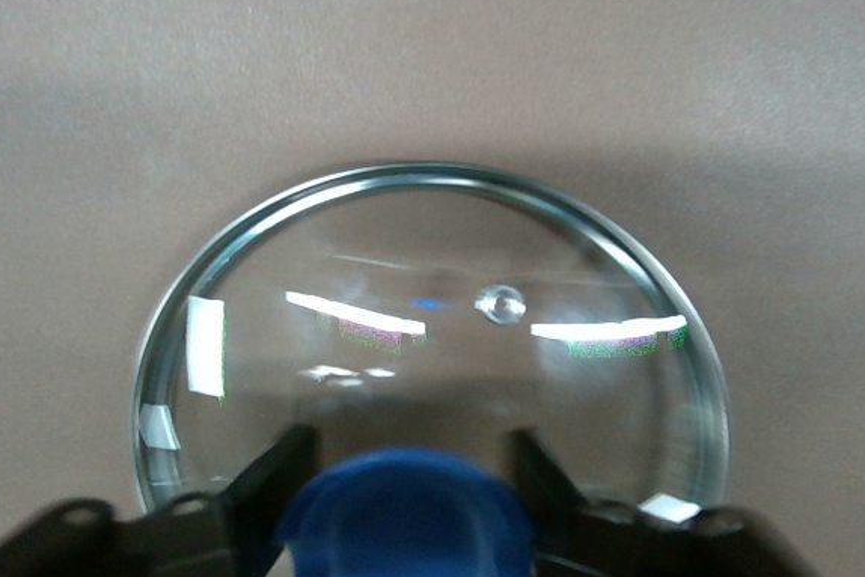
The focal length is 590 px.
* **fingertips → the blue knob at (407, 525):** 4.5 centimetres
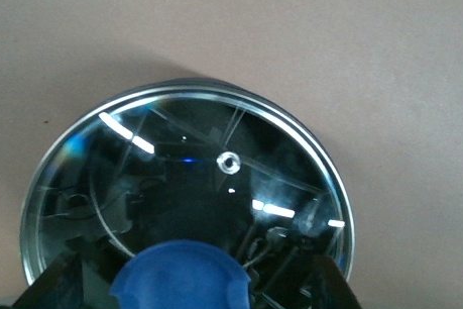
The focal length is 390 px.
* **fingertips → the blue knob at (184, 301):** 1.1 centimetres
